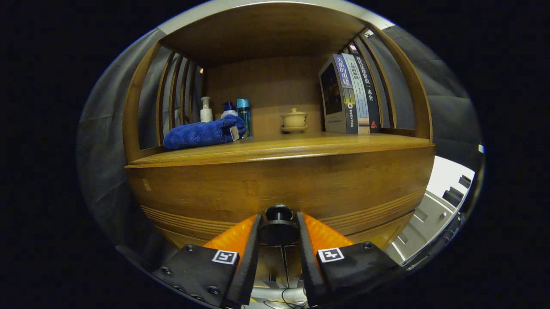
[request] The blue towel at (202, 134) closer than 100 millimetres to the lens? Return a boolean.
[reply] False
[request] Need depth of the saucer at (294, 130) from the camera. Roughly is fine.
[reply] 405 millimetres.
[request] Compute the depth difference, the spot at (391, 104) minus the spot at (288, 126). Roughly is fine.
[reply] -197 millimetres.
